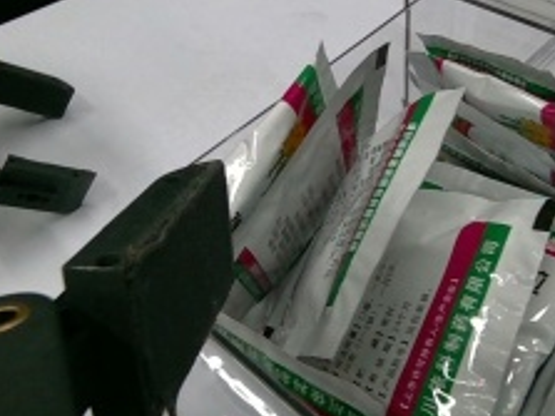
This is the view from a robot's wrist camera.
What is the Euclidean distance between the spot at (88, 260) and the sachets at pixel (436, 290)? Round it.
=> ~9 centimetres
What is the Euclidean distance between the spot at (329, 312) and the spot at (394, 43)? Round it.
=> ~12 centimetres
What is the Euclidean distance between the spot at (454, 190) and the spot at (120, 90)? Round it.
=> ~26 centimetres
What is the Euclidean distance between the spot at (374, 153) and the spot at (158, 235)? Round it.
=> ~8 centimetres
10 centimetres — is the spot at (88, 260) closer than that to the camera?
=> Yep
